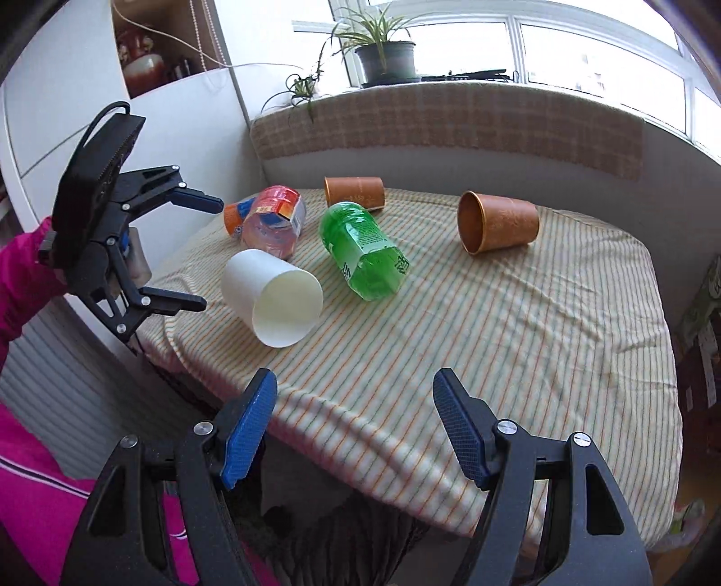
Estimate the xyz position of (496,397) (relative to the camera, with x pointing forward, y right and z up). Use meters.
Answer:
(0.175, 0.103, -0.071)

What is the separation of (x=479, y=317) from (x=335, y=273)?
0.170m

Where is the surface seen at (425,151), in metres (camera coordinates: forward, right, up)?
(0.483, 0.140, 0.297)

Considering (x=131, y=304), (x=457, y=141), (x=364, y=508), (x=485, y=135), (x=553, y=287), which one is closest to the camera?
(x=131, y=304)

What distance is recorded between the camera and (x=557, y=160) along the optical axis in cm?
34.7

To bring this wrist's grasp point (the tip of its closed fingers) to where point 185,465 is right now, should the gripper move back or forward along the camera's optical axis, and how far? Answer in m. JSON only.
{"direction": "back", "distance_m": 0.074}

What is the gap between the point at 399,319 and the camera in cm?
25.3

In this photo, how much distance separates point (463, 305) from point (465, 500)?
171 mm

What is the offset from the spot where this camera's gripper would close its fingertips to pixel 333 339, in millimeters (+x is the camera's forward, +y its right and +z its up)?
(123, -21, 1)

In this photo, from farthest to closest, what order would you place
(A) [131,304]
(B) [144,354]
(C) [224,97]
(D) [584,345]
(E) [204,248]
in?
(C) [224,97], (E) [204,248], (B) [144,354], (D) [584,345], (A) [131,304]

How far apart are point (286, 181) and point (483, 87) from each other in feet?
1.895

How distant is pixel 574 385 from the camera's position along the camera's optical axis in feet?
0.519

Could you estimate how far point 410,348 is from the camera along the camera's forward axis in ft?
0.749

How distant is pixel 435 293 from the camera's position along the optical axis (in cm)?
26.5

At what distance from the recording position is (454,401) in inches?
3.56

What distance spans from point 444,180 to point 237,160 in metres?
0.563

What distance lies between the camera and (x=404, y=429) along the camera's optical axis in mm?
177

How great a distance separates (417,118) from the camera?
44.3 centimetres

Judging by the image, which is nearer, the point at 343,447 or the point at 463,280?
the point at 343,447

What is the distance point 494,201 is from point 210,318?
1.169ft

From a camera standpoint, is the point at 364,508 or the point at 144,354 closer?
the point at 364,508

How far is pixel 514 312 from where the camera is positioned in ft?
0.741

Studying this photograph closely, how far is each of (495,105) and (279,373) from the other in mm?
522

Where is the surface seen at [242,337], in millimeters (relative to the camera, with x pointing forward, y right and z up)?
(278, -121, -40)

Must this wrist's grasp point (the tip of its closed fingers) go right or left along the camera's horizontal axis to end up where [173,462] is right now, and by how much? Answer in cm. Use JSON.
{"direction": "left", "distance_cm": 5.6}

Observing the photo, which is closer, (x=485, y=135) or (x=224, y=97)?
(x=485, y=135)

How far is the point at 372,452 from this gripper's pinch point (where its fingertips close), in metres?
0.077
